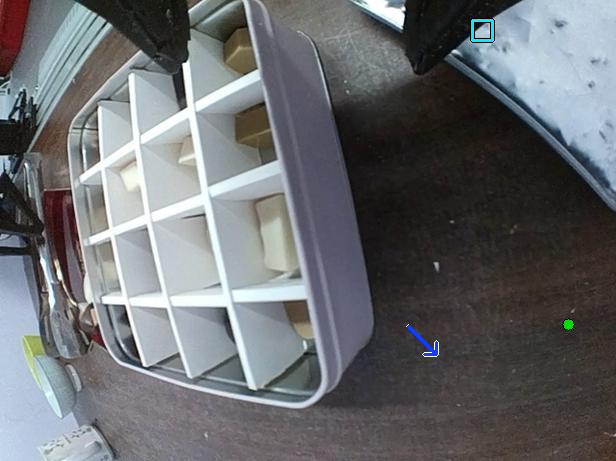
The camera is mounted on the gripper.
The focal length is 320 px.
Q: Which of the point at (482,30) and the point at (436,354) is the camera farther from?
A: The point at (436,354)
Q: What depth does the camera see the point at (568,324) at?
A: 10.8 cm
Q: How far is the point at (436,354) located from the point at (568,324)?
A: 6.8 cm
